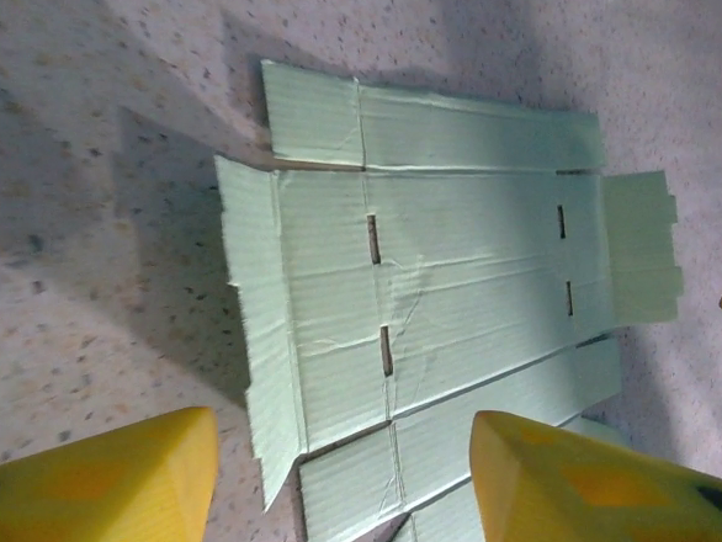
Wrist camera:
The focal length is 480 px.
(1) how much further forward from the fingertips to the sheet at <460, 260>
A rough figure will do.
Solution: 13 cm
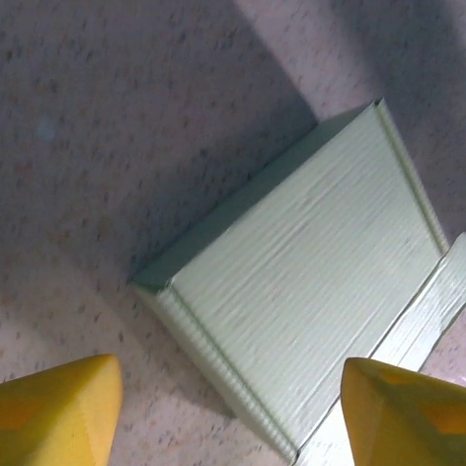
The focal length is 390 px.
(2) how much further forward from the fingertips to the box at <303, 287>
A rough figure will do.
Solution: 8 cm
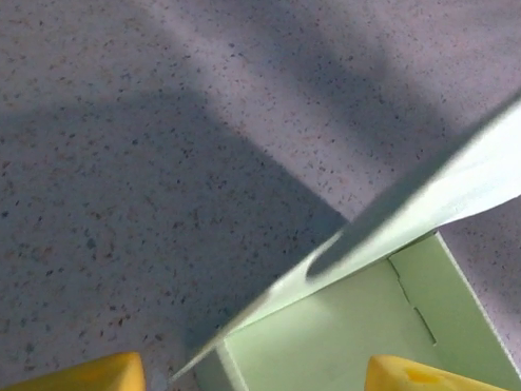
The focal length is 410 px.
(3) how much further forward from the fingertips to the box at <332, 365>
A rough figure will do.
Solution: 10 cm
